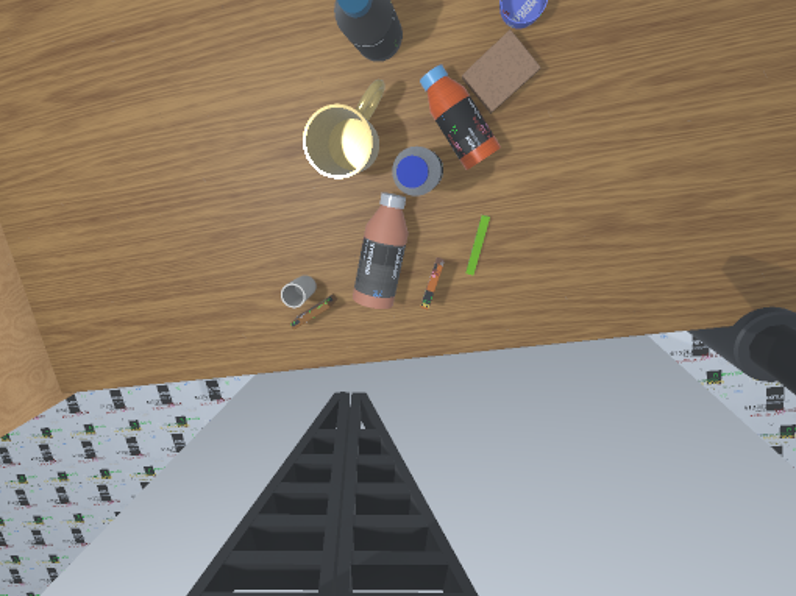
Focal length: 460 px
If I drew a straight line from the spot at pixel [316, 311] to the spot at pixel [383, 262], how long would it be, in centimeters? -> 11.4
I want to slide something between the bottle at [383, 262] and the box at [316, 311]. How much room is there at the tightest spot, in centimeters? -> 3.0
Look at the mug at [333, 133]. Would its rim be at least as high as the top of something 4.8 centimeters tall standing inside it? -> Yes.
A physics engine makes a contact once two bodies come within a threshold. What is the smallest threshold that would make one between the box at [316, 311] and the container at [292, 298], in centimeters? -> 1.3
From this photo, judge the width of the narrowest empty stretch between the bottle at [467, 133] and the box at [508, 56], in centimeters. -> 0.6
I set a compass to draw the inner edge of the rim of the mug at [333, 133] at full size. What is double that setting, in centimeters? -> 7.1
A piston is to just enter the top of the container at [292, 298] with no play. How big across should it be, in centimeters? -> 2.8
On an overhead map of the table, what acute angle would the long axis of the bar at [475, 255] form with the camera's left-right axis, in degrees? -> 77
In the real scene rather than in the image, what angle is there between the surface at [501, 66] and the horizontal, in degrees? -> 0
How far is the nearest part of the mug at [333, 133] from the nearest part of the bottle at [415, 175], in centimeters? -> 3.0
